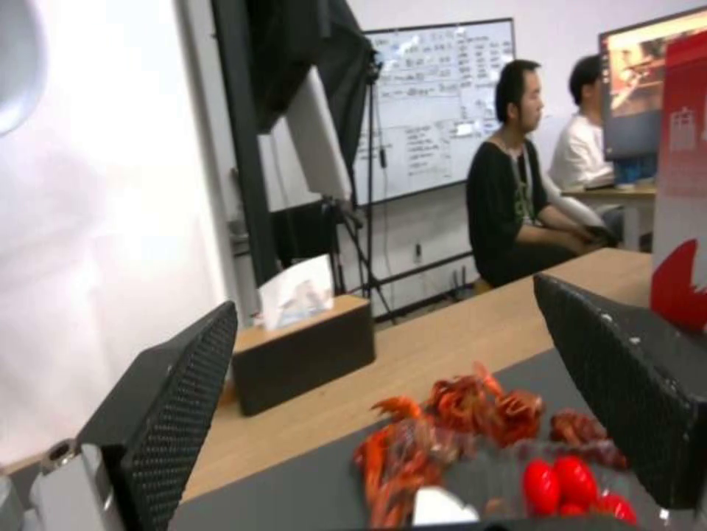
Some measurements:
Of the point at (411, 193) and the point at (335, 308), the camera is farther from the point at (411, 193).
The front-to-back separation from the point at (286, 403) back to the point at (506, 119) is 1.32 m.
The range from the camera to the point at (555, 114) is 3.22 m.
